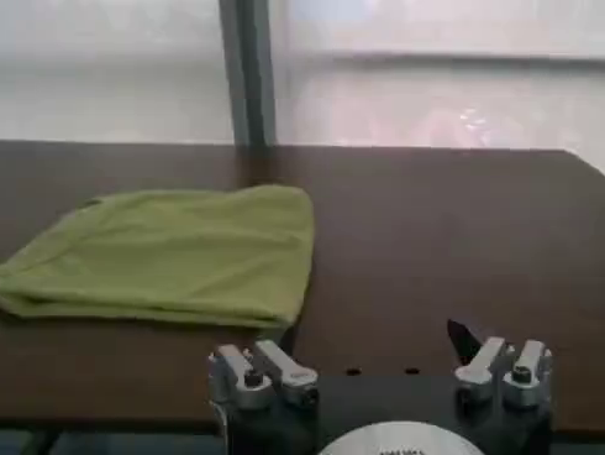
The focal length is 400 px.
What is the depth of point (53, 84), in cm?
86.6
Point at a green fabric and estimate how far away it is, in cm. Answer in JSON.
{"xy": [180, 256], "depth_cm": 42.2}
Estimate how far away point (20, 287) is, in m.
0.352
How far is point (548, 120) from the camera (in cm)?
94.8
